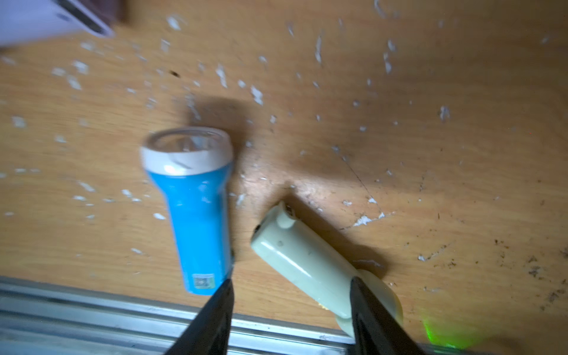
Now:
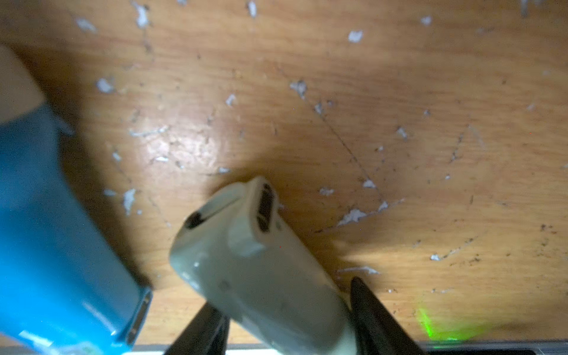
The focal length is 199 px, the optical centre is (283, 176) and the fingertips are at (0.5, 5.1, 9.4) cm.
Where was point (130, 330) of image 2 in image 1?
[227, 276]
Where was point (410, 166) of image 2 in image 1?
[395, 191]
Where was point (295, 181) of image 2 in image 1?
[329, 195]
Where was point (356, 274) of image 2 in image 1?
[365, 266]
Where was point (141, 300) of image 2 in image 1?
[231, 264]
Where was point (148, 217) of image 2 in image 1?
[247, 210]
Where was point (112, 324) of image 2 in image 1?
[223, 269]
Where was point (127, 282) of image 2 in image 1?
[229, 248]
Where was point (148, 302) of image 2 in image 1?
[233, 267]
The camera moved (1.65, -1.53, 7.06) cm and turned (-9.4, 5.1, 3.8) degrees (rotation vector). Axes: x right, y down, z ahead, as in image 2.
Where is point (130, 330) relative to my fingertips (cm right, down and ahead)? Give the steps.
Same point in image 1: (227, 276)
Lens distortion: small
With the camera's turn undone = (227, 276) rotated by (9.4, -5.1, -3.8) degrees = (217, 244)
Shift in x = 217 - 130 = 87 px
Pixels from centre = 217 - 283 = -66 px
Depth = (focal length * move right - pixels from centre * move ahead) / shift = (199 * 1.65 - (-66) * 7.06) / 87 = (328.35 - (-465.96)) / 87 = 794.31 / 87 = 9.1 cm
Right of the camera ~ -7.1 cm
Down from the camera ~ 6.6 cm
Offset = (right, down, depth) - fingertips = (-7.1, 6.6, 9.1) - (0.5, 5.1, 9.4) = (-7.6, 1.5, -0.3) cm
Between the fingers? no
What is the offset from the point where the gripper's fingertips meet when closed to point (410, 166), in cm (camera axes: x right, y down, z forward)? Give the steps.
Same point in image 1: (395, 191)
Lens distortion: small
With the camera's turn undone = (395, 191) rotated by (9.4, -5.1, -3.8) degrees = (373, 152)
Shift in x = 373 - 410 = -37 px
Pixels from centre = 373 - 283 = 90 px
Depth = (focal length * move right - pixels from centre * move ahead) / shift = (199 * 1.65 - 90 * 7.06) / (-37) = (328.35 - 635.4) / (-37) = -307.05 / (-37) = 8.3 cm
Right of the camera = (x - centre x) * depth / focal length = (410 - 283) * 8.3 / 199 = 5.3 cm
Down from the camera = (y - centre y) * depth / focal length = (166 - 176) * 8.3 / 199 = -0.4 cm
Offset = (right, down, depth) - fingertips = (5.3, -0.4, 8.3) - (0.5, 5.1, 9.4) = (4.8, -5.5, -1.1) cm
Between the fingers? no
